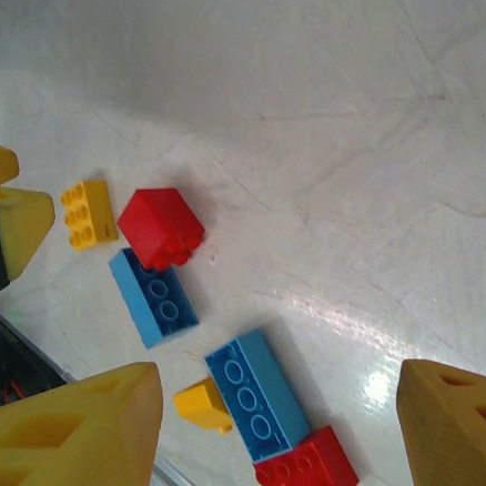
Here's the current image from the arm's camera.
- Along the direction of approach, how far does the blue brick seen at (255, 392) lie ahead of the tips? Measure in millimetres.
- Approx. 103 millimetres.
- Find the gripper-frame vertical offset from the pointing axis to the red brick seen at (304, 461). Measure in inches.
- The up/down move of the end effector in its own frame that lines it up with the red brick seen at (304, 461) is 5.3 inches down.
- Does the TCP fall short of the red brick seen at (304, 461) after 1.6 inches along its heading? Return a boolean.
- true
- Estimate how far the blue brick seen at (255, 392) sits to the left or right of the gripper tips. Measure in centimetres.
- For the blue brick seen at (255, 392): 1.0 centimetres to the left.
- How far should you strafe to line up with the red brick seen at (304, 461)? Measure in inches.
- My estimate is 0.6 inches to the right.
